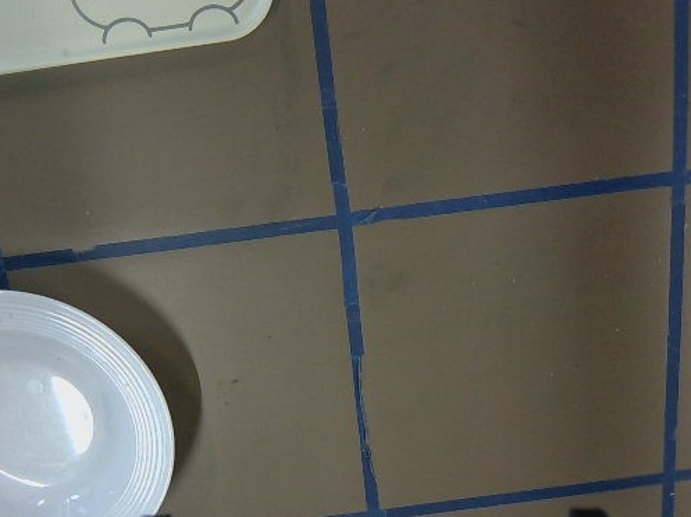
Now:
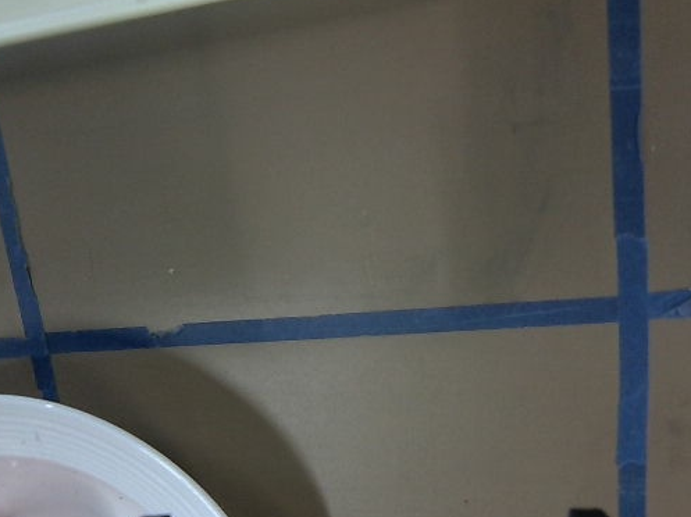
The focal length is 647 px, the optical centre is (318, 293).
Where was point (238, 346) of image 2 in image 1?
[131, 257]
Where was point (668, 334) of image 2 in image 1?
[361, 233]
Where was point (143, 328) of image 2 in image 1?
[70, 250]
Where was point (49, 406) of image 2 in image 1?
[19, 293]
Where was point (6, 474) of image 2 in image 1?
out of view
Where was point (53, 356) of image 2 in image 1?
[8, 272]
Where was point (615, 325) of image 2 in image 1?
[336, 230]
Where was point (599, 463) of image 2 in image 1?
[336, 306]
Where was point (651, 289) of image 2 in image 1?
[351, 210]
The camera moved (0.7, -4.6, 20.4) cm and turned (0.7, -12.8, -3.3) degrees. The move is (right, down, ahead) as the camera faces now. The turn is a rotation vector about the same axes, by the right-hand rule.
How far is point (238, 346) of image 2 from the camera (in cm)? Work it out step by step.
In image 1: (131, 257)
Lens distortion: small
Without the rotation = (131, 257) rotated by (-0.7, 12.8, 3.3) degrees = (282, 260)
Parallax in y = 260 - 346 = -86 px
Pixels from centre = 260 - 293 = -33 px
Depth = (focal length * move down - pixels from centre * move ahead) / parallax = (647 * (-4.6) - (-33) * 20.4) / (-86) = (-2976.2 - (-673.2)) / (-86) = -2303 / (-86) = 26.8 cm
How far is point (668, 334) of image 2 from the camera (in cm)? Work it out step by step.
In image 1: (361, 233)
Lens distortion: small
Without the rotation = (361, 233) rotated by (-0.7, 12.8, 3.3) degrees = (514, 246)
Parallax in x = 514 - 668 = -154 px
Pixels from centre = 514 - 318 = 196 px
Depth = (focal length * move right - pixels from centre * move ahead) / parallax = (647 * 0.7 - 196 * 20.4) / (-154) = (452.9 - 3998.4) / (-154) = -3545.5 / (-154) = 23.0 cm
